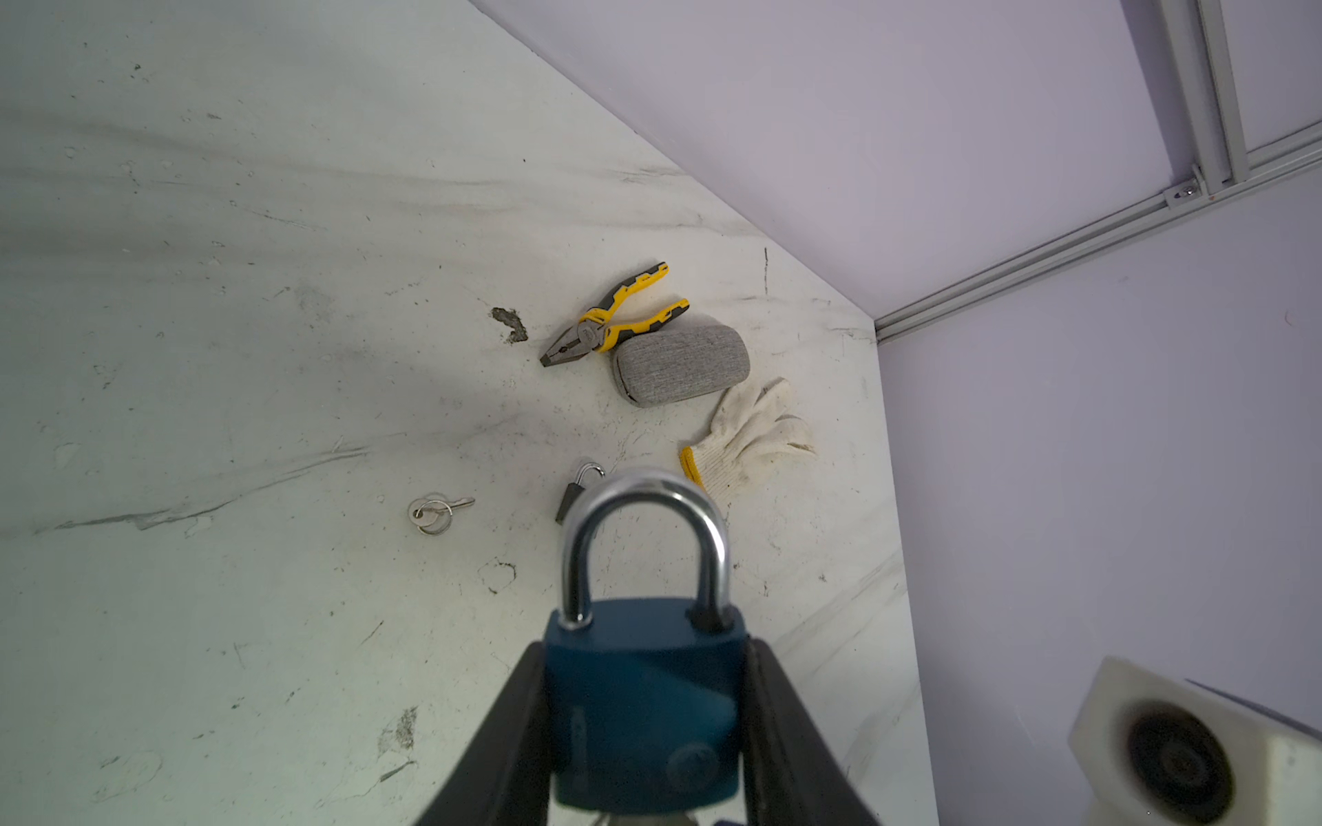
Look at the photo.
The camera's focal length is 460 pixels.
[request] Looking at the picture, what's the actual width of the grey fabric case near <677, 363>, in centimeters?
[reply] About 6.2 cm across.
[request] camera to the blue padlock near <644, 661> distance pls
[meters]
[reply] Close to 0.081 m.
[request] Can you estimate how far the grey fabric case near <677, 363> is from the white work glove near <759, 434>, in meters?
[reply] 0.140 m or so.
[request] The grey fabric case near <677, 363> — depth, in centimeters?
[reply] Around 40.2 cm.
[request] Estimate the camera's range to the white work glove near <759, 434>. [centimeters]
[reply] Maybe 48.7 cm.
